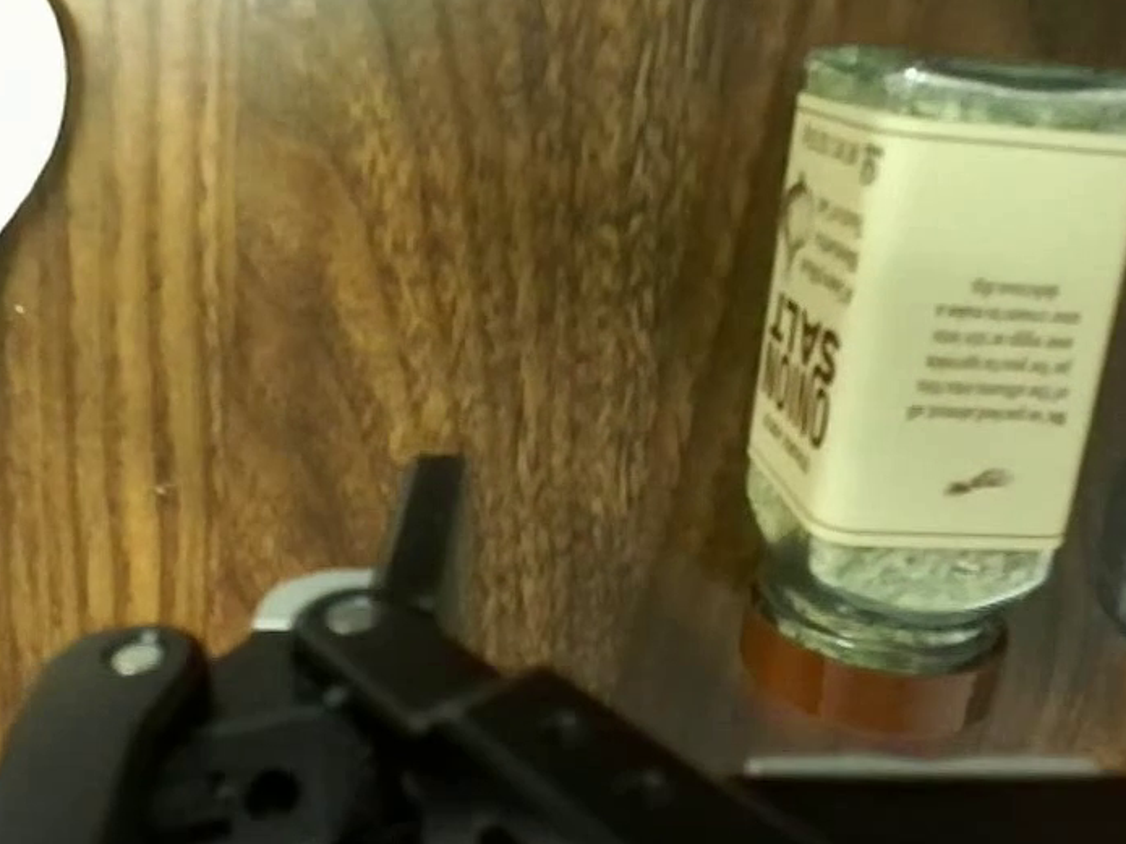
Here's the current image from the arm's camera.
Operator: Is the width of the bottle above 110 mm? Write 1 for yes and 0 for no.
Robot: 0
Operator: Okay, and how long is the bottle (millimeters)? Roughly is fine. Answer in a sentence.
Robot: It's 103 mm long.
Operator: Find the depth of the bottle. Use millimeters. Roughly is fine. Tell me briefly.
Robot: About 163 mm.
